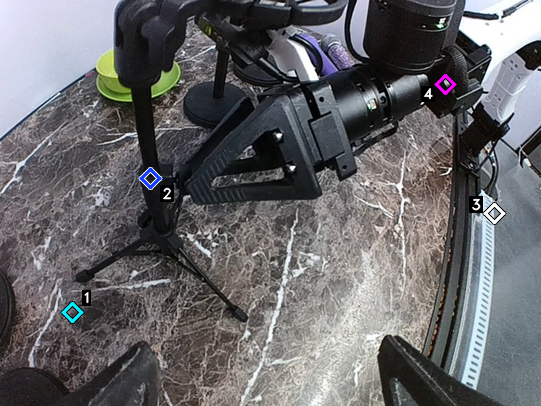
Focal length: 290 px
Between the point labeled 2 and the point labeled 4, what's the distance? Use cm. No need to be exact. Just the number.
24
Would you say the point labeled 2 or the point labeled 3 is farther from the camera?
point labeled 3
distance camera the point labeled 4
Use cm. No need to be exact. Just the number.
19
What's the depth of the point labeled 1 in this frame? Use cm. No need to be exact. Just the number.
25
